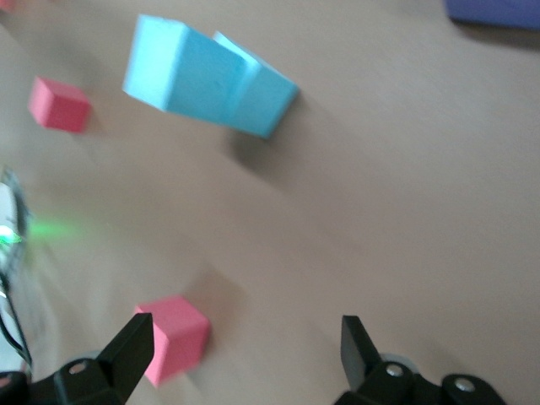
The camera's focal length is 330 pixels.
Judging from the image, the small matte sky-blue foam cube located at (180, 72) is about 0.084 meters long.
Edge to edge, the small matte sky-blue foam cube located at (180, 72) spans 0.058 meters.
